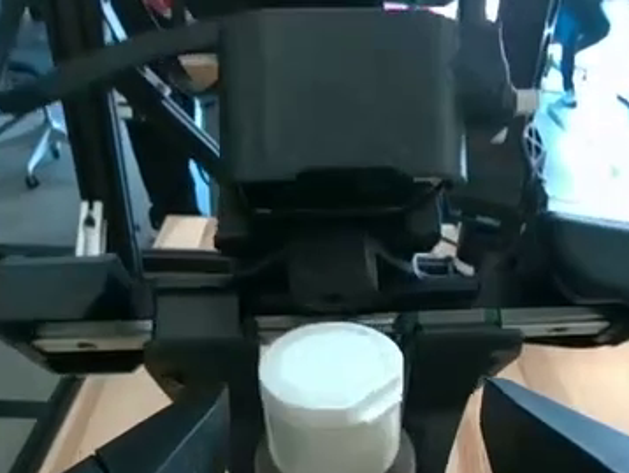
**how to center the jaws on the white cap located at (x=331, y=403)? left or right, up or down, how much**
0.008 m to the left, 0.006 m up

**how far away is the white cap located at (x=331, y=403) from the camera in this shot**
0.098 m

